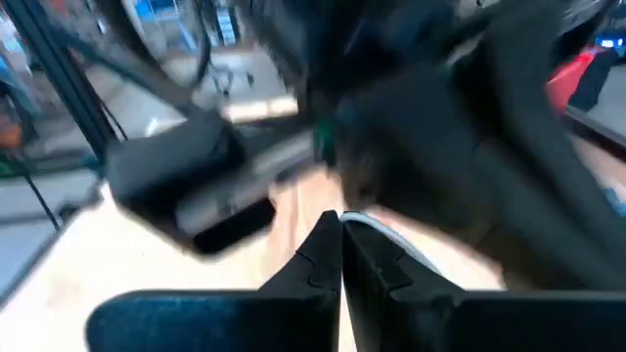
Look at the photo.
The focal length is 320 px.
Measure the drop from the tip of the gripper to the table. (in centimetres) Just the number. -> 17.4
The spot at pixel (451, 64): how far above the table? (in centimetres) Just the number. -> 22.7
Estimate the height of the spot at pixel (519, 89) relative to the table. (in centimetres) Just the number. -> 22.4
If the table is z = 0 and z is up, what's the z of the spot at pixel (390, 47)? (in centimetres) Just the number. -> 23.0
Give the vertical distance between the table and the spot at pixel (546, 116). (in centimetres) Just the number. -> 21.8
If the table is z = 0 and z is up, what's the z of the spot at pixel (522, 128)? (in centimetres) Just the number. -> 21.6
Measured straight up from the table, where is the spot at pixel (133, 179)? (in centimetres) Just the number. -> 21.7
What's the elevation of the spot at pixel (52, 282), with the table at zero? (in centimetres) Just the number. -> 0.0
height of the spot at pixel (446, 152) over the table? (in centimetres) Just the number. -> 21.1
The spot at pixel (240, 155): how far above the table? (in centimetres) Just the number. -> 20.8
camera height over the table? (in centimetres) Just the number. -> 25.5
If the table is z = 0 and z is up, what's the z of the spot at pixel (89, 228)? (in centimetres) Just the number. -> 0.0
